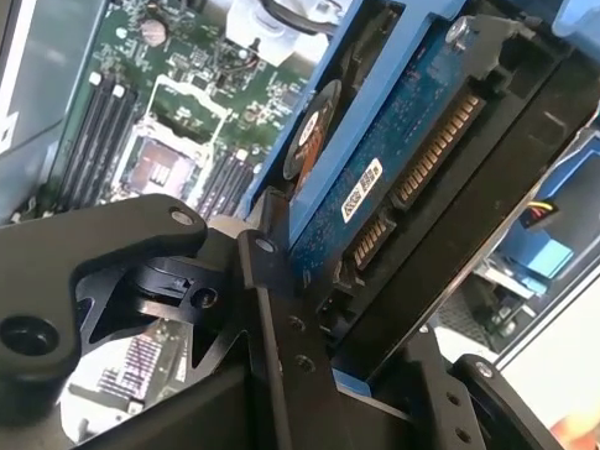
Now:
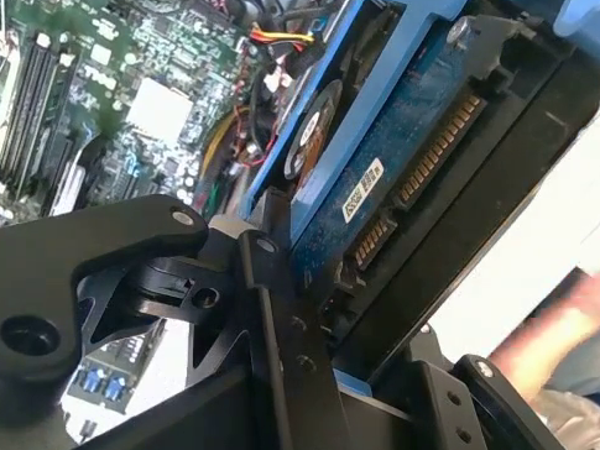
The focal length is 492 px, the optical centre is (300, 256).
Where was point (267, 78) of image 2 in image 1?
hidden
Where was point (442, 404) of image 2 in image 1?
on the gripper
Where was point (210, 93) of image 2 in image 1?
hidden
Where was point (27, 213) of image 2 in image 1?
hidden
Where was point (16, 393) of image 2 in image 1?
on the gripper
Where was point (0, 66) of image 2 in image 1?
[193, 172]
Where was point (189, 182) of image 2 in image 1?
hidden
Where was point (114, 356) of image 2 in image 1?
hidden
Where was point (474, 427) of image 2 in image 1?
on the gripper
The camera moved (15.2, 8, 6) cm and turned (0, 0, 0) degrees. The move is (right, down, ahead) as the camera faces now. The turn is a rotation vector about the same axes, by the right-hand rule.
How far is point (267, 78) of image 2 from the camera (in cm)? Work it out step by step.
In image 1: hidden, so can't triangulate
Depth by eye ≈ 36.9 cm
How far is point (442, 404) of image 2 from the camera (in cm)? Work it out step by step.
In image 1: it moves with the camera, so can't triangulate
Depth by eye ≈ 9.3 cm
